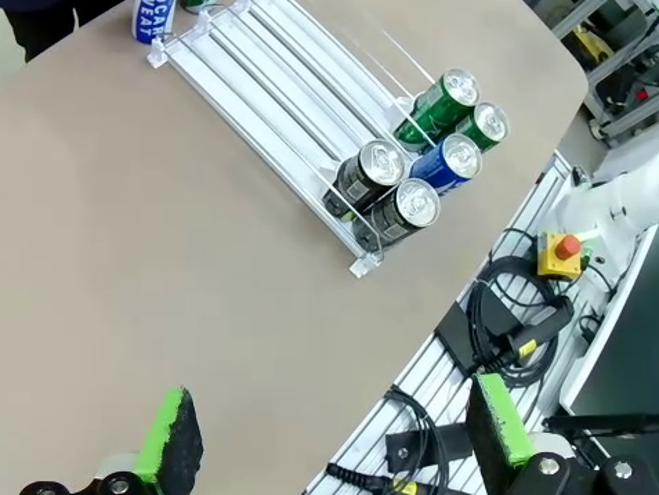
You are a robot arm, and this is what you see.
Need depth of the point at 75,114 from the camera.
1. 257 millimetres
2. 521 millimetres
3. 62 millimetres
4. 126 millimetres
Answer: 2
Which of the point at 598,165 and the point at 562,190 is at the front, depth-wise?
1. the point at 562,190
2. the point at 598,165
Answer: 1
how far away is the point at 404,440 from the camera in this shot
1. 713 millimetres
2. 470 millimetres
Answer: 1
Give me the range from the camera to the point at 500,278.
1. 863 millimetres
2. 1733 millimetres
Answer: 1
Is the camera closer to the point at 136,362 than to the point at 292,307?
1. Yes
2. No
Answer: 1
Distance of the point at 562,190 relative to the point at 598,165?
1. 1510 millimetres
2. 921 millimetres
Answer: 1
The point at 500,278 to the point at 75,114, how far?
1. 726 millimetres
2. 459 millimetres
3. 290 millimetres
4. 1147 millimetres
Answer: 1
